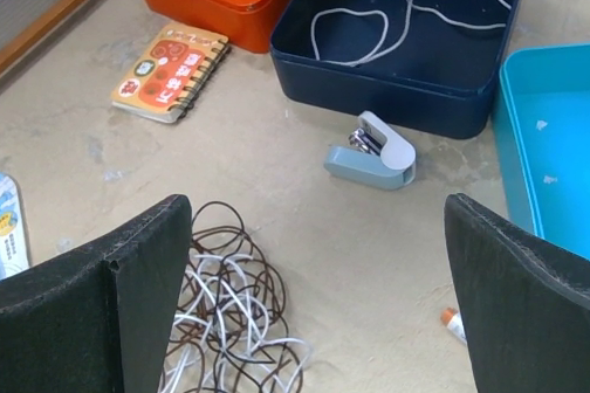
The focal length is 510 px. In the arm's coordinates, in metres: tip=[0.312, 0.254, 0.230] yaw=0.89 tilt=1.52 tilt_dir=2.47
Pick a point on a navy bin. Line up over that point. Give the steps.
Navy bin: pixel (427, 85)
Spot straight below the gripper: (374, 373)
Gap right in the picture ≈ 0.055 m
Gap up in the picture ≈ 0.181 m
Picture right, in the arm's axes = (cos(yaw), sin(yaw)) = (cos(0.89), sin(0.89)) = (0.629, 0.777)
Picture up, in the arm's axes = (-sin(yaw), cos(yaw)) = (-0.777, 0.629)
Move = gap right · picture right + gap up · picture up = 0.055 · (0.629, 0.777) + 0.181 · (-0.777, 0.629) = (-0.106, 0.157) m
Goal = tip + move = (0.312, 0.254) + (-0.106, 0.157) = (0.206, 0.411) m
Distance to move = √((-0.106)² + 0.157²) = 0.189 m
Lined up before the move (within 0.02 m)? 0.189 ≥ 0.02, so no
